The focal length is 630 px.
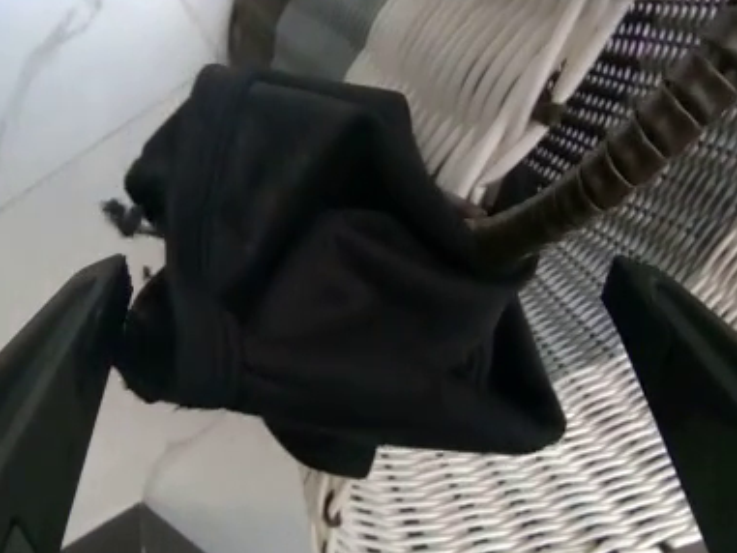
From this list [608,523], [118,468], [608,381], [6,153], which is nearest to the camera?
[608,523]

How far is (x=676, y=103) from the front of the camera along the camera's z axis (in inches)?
4.72

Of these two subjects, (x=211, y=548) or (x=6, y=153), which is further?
(x=211, y=548)

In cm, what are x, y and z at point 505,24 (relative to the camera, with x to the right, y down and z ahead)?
(4.1, -7.6, 19.4)

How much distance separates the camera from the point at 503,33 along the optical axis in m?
0.194

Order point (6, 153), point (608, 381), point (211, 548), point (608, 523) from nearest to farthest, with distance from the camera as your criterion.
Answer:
1. point (608, 523)
2. point (608, 381)
3. point (6, 153)
4. point (211, 548)

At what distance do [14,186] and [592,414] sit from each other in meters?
0.538

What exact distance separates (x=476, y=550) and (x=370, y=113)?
0.928 feet

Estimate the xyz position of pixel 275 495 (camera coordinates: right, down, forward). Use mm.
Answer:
(-138, 324, 909)

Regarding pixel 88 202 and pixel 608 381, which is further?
pixel 88 202

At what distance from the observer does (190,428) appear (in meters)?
0.789

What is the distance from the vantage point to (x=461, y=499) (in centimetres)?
38.7

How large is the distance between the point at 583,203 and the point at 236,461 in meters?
0.790

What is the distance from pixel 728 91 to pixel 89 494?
85.0 centimetres

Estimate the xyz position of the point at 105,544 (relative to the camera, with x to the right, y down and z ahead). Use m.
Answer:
(-0.349, 0.356, 0.793)

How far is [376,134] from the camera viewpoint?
166 millimetres

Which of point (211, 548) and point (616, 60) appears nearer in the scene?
point (616, 60)

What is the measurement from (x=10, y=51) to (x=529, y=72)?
50.7 cm

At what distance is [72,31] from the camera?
527mm

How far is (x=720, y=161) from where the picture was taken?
0.486m

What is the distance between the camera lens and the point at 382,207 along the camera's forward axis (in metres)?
0.172

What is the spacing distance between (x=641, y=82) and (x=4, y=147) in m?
0.563

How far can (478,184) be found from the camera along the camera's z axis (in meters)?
0.189
